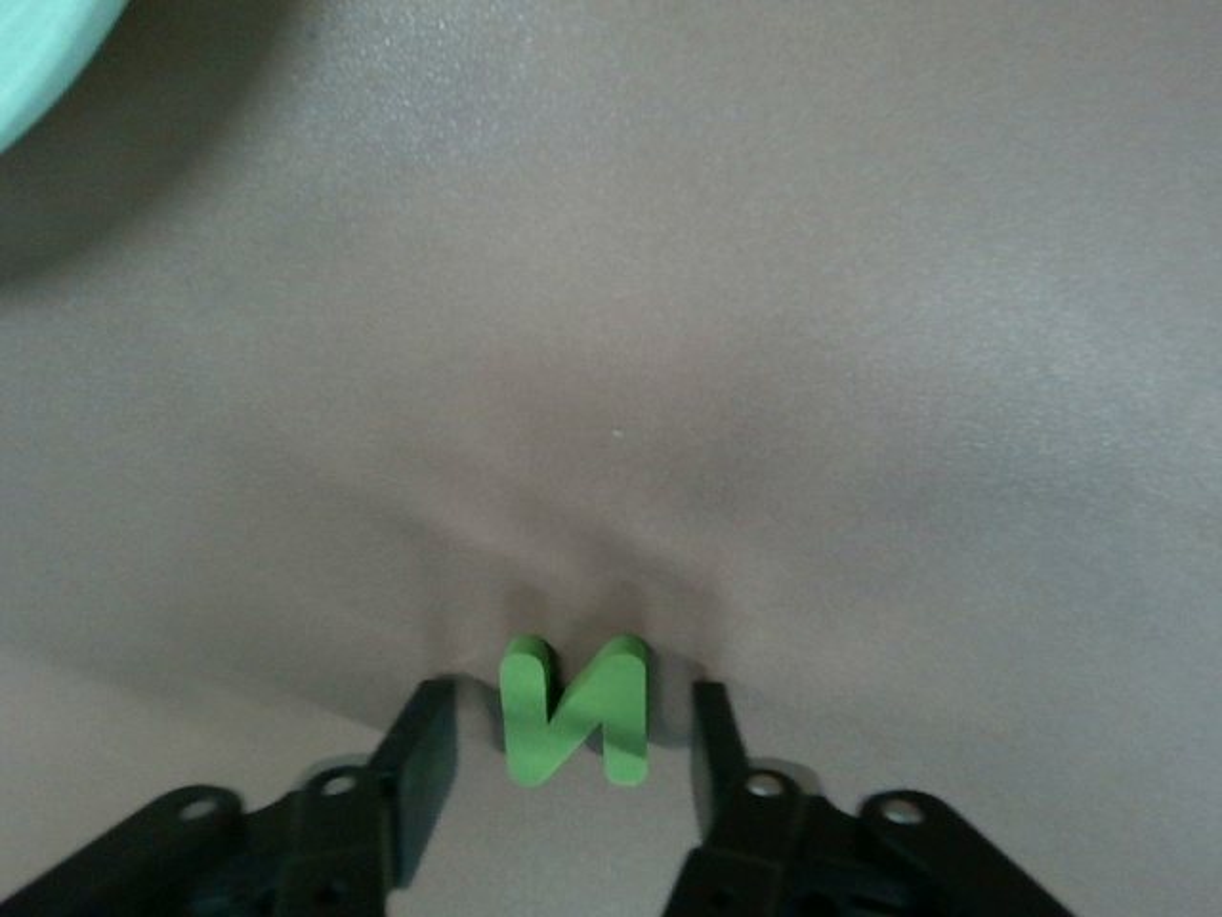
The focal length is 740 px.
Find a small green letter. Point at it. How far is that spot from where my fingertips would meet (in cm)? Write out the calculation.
Where the fingertips would meet: at (570, 746), depth ≈ 16.4 cm
Small green letter: at (608, 698), depth ≈ 15.0 cm
Forward = object depth − fingertip depth = 15.0 − 16.4 = -1.4 cm
Right of the fingertips ≈ 0.9 cm
Down from the fingertips ≈ -1.5 cm
Total distance = √(forward² + right² + down²) = √((-1.4)² + 0.9² + (-1.5)²) = 2.2 cm
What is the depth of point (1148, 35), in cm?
12.0
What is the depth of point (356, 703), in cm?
16.0
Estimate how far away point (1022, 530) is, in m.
0.145
